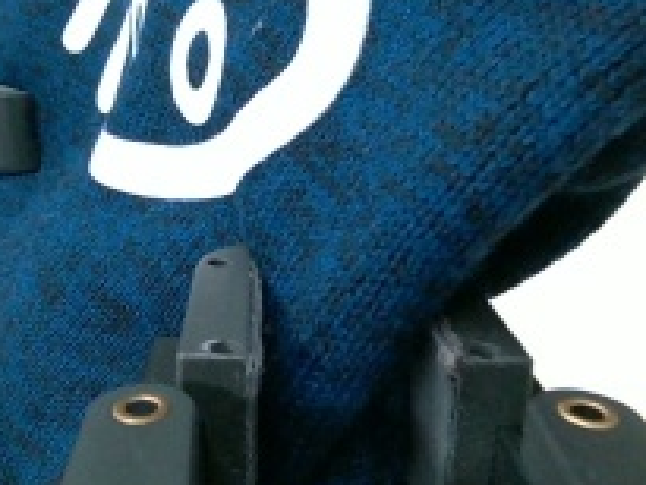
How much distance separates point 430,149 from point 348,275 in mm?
17

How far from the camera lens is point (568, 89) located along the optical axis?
0.07 m

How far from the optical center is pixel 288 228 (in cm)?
8.8

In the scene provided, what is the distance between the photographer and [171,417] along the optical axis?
62 millimetres

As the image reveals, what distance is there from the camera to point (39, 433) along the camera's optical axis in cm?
12.2

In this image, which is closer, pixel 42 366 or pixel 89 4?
pixel 42 366

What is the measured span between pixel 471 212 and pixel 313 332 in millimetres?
23

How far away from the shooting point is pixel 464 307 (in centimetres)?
8.3

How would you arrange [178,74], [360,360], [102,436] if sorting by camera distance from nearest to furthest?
[102,436] → [360,360] → [178,74]

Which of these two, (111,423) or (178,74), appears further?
(178,74)

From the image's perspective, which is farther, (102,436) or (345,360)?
(345,360)

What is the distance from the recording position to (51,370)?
0.401 ft

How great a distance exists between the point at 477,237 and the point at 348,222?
0.049 feet

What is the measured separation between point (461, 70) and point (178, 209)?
50 mm

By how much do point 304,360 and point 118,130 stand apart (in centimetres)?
8.0

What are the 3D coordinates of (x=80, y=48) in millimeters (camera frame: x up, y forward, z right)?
(50, 170, -62)

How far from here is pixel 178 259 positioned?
0.10m

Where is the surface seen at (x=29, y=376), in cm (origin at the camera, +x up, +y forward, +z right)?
(-2.6, 12.8, -5.7)

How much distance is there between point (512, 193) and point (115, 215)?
76 millimetres

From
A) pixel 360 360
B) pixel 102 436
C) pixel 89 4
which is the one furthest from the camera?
pixel 89 4

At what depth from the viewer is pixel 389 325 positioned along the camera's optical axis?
0.259ft

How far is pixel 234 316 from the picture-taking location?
0.242 feet

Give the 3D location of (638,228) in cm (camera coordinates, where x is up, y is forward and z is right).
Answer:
(0.5, 28.4, 12.4)
